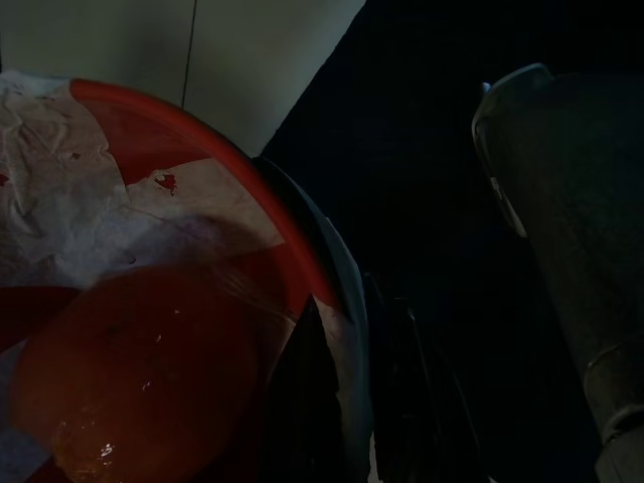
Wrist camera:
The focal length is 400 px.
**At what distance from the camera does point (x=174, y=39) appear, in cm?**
Maybe 50.2 centimetres.

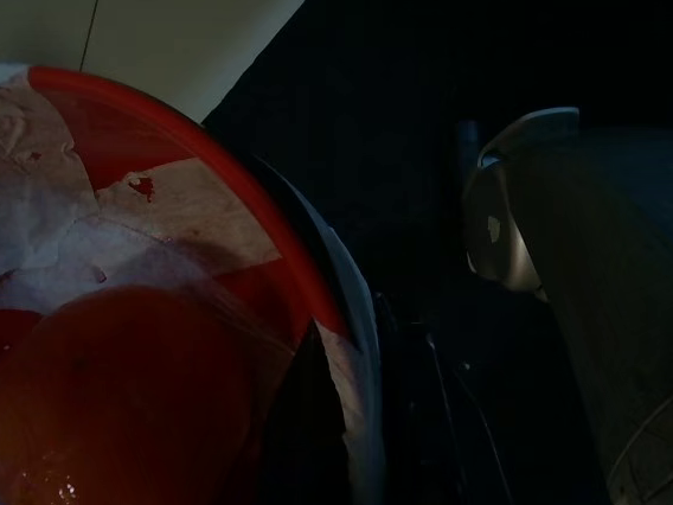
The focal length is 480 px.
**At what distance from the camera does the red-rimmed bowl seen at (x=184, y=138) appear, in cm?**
Maybe 6.7 centimetres.

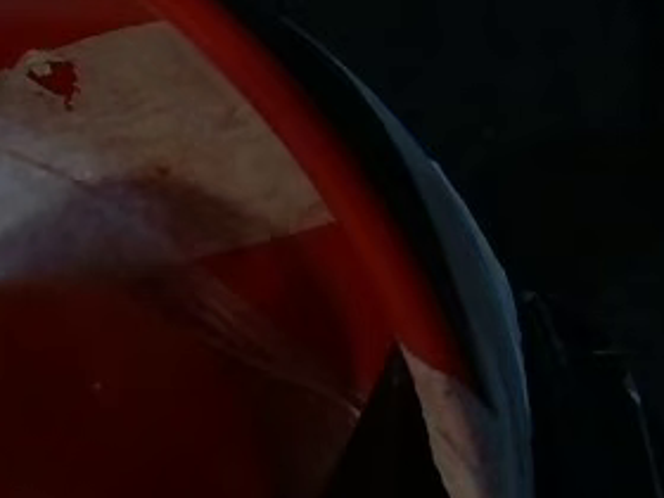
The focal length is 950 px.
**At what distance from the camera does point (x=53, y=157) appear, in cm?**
Maybe 12.3 centimetres.

